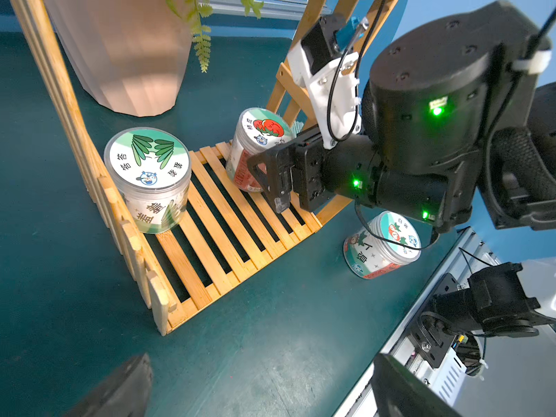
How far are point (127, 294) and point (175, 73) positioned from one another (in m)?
0.302

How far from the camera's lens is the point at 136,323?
24.3 centimetres

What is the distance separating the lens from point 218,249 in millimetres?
321

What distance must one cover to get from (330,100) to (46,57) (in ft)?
0.609

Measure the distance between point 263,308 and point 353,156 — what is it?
21.4cm

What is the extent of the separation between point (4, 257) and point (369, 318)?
477 mm

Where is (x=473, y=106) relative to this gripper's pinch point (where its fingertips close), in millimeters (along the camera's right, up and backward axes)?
(108, 107, -43)

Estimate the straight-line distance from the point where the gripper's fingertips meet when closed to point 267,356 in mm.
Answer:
227

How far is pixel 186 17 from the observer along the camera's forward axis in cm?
28.5

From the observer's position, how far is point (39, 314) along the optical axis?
213mm

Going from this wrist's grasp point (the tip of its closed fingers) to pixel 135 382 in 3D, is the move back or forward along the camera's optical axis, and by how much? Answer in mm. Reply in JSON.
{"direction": "back", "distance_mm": 17}

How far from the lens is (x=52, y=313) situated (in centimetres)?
21.7

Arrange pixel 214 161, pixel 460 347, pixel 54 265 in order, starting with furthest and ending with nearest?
pixel 460 347
pixel 214 161
pixel 54 265

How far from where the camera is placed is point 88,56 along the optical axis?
0.280m

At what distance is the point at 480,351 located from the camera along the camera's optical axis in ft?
1.434

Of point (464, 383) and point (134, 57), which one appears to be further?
point (464, 383)

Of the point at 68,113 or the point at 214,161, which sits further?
the point at 214,161

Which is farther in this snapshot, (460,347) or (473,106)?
(460,347)

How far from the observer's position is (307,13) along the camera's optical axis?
305 millimetres

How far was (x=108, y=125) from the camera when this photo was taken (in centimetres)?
34.4

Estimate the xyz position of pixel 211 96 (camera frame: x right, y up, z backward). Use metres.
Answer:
(-0.133, 0.204, -0.468)

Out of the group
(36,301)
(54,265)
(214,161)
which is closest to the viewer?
(36,301)

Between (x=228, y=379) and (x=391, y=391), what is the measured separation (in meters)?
0.244

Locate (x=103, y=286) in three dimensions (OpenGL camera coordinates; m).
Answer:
(-0.199, -0.083, -0.247)

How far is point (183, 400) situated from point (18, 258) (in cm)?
22.8

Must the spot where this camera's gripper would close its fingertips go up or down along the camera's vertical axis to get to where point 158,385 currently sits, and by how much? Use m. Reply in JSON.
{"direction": "down", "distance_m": 0.117}

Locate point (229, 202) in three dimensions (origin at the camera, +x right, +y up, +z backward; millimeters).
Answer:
(-77, 6, -361)
